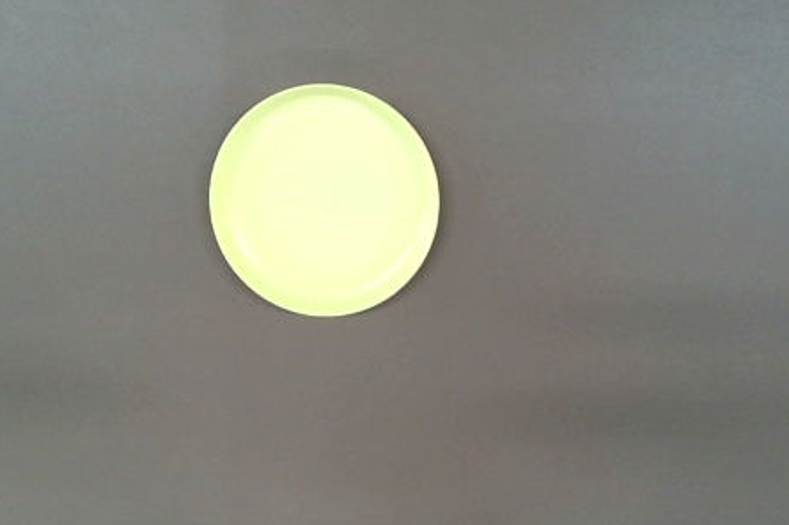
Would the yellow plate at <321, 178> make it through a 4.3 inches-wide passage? Nope
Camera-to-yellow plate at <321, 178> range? 22.1 inches
